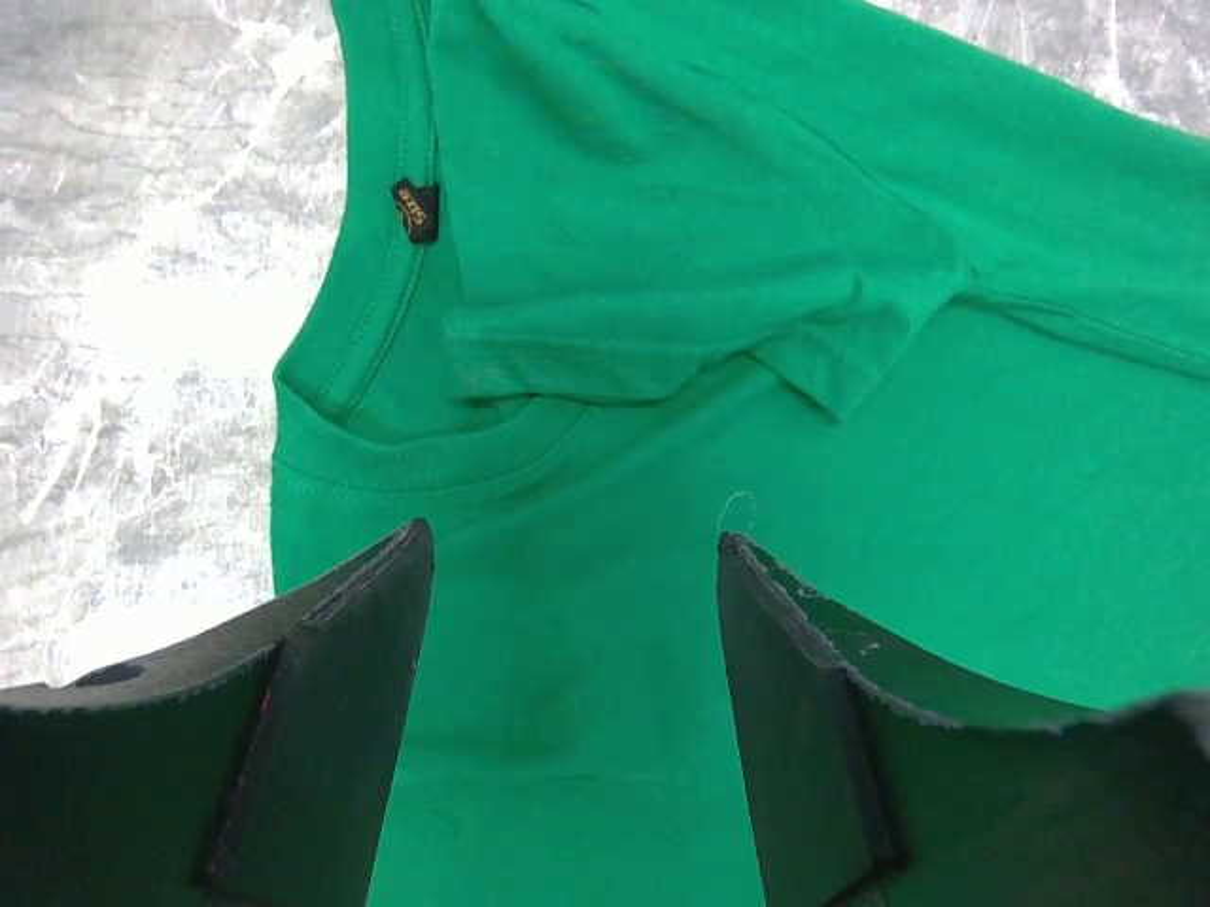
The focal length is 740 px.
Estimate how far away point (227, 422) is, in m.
0.221
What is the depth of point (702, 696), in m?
0.262
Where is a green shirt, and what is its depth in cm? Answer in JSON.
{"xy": [808, 278], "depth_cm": 24.5}
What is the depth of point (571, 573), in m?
0.249
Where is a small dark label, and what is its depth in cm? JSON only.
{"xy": [413, 199], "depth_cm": 22.7}
